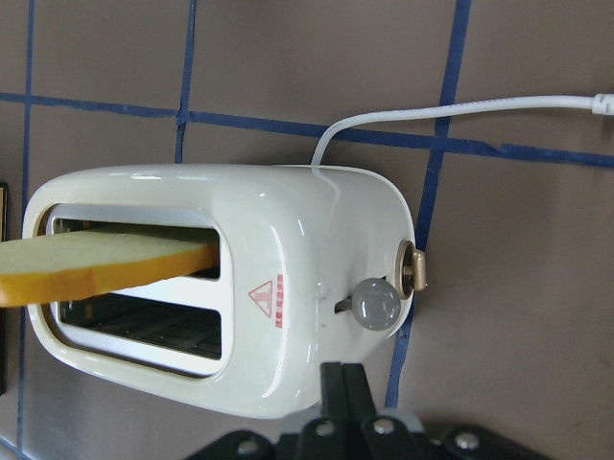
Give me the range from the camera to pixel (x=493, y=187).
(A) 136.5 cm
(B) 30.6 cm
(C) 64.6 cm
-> (B) 30.6 cm
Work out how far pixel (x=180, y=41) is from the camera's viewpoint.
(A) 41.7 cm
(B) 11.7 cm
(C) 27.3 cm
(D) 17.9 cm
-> (A) 41.7 cm
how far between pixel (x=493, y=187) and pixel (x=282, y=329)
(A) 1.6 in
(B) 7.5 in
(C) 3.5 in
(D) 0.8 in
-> (B) 7.5 in
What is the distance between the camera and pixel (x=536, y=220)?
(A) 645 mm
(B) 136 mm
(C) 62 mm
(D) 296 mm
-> (D) 296 mm
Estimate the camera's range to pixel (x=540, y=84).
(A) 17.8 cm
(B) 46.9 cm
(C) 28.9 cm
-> (C) 28.9 cm
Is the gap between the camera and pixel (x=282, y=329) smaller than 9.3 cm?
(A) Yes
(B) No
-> (B) No
